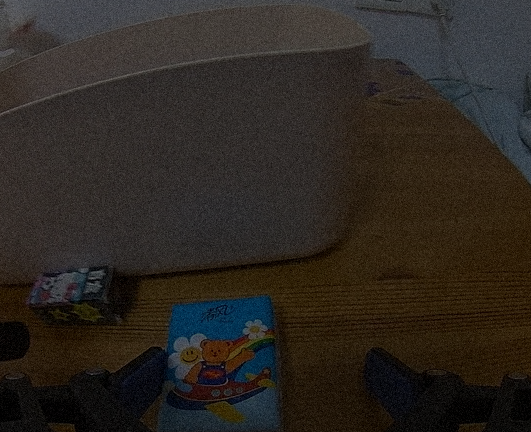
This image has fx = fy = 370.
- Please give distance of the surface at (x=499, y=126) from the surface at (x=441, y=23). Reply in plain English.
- The estimated distance from the surface at (x=441, y=23) to the surface at (x=499, y=126) is 21.0 cm.
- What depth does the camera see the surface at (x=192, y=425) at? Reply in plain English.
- From the viewpoint of this photo, the surface at (x=192, y=425) is 10.4 cm away.
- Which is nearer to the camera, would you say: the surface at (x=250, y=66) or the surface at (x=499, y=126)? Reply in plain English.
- Weighing the surface at (x=250, y=66) against the surface at (x=499, y=126) for camera distance, the nearer is the surface at (x=250, y=66).
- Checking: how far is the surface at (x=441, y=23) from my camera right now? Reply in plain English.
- Relative to the camera, the surface at (x=441, y=23) sits at a depth of 51.3 cm.
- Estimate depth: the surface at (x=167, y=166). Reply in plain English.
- The distance from the camera to the surface at (x=167, y=166) is 14.5 cm.
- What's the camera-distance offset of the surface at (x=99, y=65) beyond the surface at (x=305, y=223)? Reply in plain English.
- The surface at (x=99, y=65) sits deeper in the scene than the surface at (x=305, y=223), by 11.5 cm.
